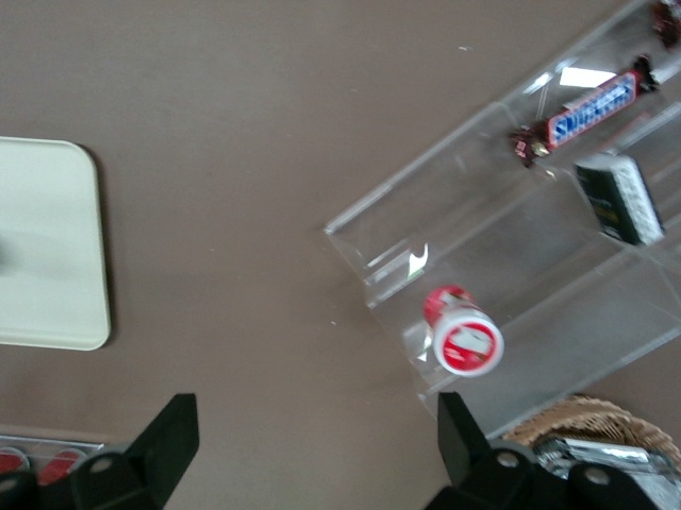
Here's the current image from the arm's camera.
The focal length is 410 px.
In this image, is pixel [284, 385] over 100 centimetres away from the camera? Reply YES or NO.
NO

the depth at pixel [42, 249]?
50.9 centimetres

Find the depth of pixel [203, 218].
49.3 centimetres

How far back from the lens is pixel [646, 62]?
38.7 centimetres

